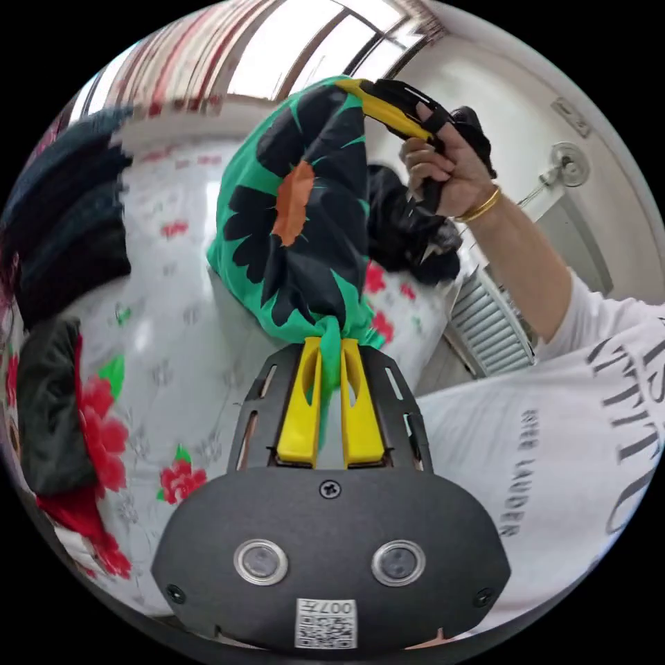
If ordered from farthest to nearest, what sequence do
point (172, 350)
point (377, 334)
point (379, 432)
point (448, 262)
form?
point (448, 262)
point (377, 334)
point (172, 350)
point (379, 432)

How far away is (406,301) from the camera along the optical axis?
1.923ft

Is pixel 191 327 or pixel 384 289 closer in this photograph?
pixel 191 327

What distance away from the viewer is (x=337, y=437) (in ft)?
0.961

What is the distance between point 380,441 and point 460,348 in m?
2.475

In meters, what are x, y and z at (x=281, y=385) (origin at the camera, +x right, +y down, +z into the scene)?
(-0.024, 0.021, 0.085)

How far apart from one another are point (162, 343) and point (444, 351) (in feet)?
7.843

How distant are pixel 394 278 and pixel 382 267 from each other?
55 millimetres

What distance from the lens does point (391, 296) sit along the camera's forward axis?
0.563 metres

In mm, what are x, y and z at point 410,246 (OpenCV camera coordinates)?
(273, -330, 623)

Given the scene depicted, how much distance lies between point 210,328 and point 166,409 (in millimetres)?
147

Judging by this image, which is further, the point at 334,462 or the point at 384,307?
the point at 384,307

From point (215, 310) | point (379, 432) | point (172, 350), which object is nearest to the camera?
point (379, 432)

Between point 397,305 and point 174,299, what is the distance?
54.8cm

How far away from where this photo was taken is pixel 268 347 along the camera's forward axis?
0.320 meters

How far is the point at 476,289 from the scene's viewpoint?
155.3cm

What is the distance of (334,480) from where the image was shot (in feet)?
0.158

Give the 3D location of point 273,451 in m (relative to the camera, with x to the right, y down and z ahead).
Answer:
(-0.022, 0.041, 0.062)

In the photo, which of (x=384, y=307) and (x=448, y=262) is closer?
(x=384, y=307)

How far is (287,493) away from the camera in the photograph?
0.144 feet

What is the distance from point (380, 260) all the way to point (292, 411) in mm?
643

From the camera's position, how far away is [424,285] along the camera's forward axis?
72.0 centimetres

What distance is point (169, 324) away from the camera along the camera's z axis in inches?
9.98
